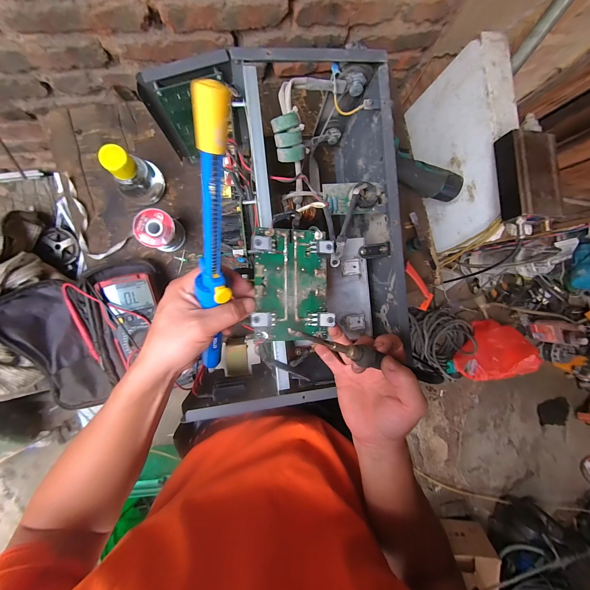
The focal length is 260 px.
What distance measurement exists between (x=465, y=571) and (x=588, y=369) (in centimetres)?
124.2

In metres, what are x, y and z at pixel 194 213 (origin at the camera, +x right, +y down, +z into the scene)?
(-0.189, -0.155, 0.485)

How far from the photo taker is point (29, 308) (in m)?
0.42

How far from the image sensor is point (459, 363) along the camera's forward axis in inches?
51.57

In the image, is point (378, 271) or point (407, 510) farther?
point (378, 271)

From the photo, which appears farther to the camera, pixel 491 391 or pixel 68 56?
pixel 491 391

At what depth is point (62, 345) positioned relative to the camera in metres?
0.45

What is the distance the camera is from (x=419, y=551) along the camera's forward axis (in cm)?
29.4

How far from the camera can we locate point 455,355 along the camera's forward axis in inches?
52.49

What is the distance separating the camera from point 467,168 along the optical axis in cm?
50.7

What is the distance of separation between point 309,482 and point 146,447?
196 mm

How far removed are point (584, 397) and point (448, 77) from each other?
1.97 m

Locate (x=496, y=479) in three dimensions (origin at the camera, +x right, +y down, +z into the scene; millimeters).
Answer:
(1118, 1020, 1432)

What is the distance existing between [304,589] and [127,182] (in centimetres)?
55.8

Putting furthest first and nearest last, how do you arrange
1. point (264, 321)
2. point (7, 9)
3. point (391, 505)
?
1. point (7, 9)
2. point (391, 505)
3. point (264, 321)

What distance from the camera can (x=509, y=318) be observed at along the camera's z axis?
1476mm

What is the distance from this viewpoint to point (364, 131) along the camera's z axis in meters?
0.41

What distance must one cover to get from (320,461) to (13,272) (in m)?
0.53

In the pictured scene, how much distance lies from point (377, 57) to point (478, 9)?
45.6 cm

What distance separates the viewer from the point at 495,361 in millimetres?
1209

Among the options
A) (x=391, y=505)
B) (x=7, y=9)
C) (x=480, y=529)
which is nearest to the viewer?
(x=391, y=505)

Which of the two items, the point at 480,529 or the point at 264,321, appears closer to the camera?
the point at 264,321

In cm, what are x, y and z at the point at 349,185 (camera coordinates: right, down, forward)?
(7.5, -15.2, 35.5)
